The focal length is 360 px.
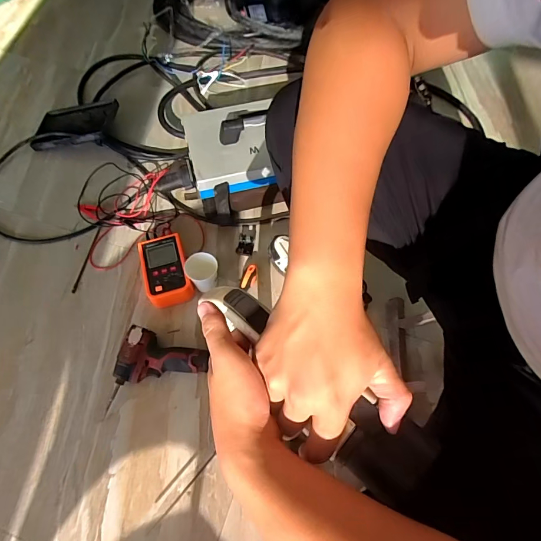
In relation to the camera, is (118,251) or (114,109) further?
(114,109)

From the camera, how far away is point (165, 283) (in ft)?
2.730

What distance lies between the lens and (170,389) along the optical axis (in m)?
0.772

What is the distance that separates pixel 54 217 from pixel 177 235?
399 mm

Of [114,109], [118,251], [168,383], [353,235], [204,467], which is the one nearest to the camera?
[353,235]

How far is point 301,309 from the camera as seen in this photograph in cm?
26.5

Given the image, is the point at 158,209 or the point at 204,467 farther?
the point at 158,209

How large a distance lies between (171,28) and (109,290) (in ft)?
3.592

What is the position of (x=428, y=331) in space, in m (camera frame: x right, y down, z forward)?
(0.354, 0.137, 0.812)

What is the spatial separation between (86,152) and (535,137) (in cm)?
146.9

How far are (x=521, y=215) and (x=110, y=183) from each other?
986mm

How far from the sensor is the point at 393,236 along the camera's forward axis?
0.458 m

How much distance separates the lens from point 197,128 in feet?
3.039

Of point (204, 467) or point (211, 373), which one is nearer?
point (211, 373)

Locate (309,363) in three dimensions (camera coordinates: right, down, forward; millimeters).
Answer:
(28, 66, 258)

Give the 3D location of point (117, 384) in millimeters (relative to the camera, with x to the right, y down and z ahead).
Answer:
(-321, 239, 759)

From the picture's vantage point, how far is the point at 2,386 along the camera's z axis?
0.773m

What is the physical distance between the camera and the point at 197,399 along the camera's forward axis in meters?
0.764

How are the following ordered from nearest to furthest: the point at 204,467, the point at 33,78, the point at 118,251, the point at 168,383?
the point at 204,467 → the point at 168,383 → the point at 118,251 → the point at 33,78

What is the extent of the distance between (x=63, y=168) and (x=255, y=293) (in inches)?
27.84

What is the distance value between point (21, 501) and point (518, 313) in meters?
0.879

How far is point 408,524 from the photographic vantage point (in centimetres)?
23.4

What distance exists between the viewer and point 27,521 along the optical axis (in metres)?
0.668
